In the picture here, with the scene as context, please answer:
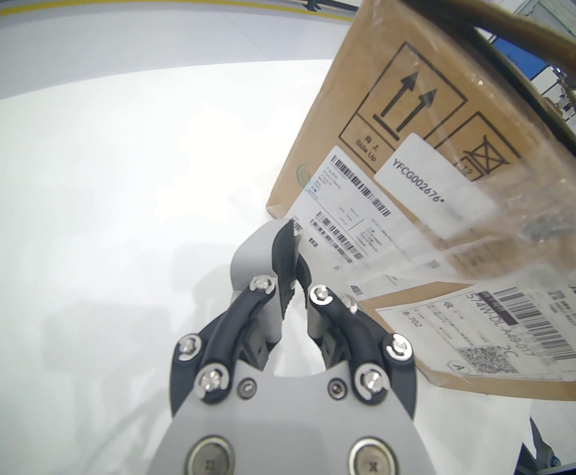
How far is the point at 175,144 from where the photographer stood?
0.20m

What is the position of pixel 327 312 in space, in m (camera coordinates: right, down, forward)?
(0.012, 0.027, 0.078)

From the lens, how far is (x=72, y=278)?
0.14 metres

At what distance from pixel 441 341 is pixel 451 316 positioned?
0.03m

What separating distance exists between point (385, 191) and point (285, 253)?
0.07m

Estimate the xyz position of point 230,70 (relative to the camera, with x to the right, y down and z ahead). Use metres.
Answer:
(-0.087, -0.225, 0.280)

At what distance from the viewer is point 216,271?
17.2cm

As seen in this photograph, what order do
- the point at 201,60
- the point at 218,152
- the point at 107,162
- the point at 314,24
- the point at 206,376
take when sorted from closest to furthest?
the point at 206,376, the point at 107,162, the point at 218,152, the point at 201,60, the point at 314,24

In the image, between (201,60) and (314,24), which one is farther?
(314,24)

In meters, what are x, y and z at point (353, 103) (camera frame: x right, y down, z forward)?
(0.030, -0.069, 0.108)

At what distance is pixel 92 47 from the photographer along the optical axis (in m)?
1.02

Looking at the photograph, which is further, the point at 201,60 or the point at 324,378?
the point at 201,60

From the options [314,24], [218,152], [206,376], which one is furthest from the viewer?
[314,24]

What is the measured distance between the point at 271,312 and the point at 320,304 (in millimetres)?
20

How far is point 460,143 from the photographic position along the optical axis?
0.292 feet

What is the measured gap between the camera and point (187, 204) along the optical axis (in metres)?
0.18

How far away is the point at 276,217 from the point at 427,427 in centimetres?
23.2

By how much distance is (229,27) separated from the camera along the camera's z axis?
1.52 metres

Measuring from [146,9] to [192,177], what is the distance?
2.04 meters

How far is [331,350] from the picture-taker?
0.08 meters

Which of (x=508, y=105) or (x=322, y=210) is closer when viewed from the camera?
(x=508, y=105)

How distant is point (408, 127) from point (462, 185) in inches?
1.47

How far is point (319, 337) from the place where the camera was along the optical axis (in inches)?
3.35
